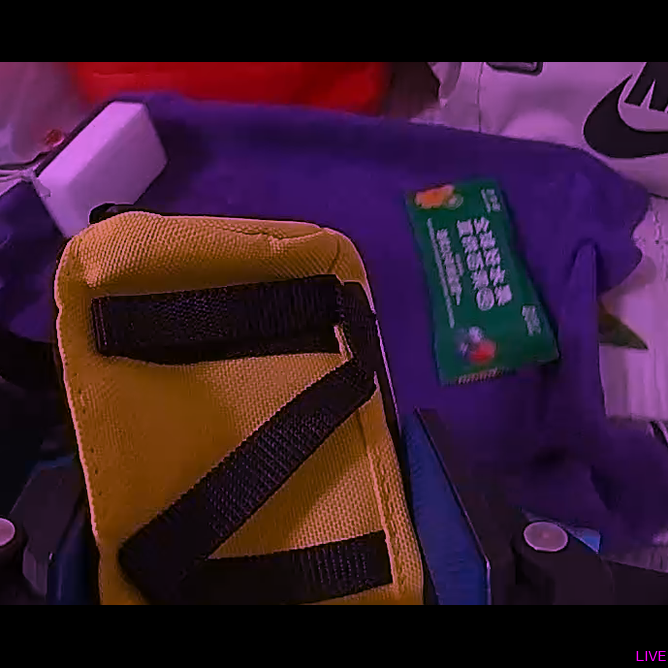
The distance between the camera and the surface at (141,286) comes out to 4.2 in.
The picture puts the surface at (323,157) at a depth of 14.1 in.
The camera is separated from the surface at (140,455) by 3.6 in.
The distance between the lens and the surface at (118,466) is 3.5 in.
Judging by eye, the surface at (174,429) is 3.9 in from the camera.
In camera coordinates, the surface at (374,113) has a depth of 15.1 in.
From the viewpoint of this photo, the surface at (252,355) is 4.4 in away.
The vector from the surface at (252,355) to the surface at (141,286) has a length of 1.0 in.
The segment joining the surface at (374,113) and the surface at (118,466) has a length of 13.6 in.
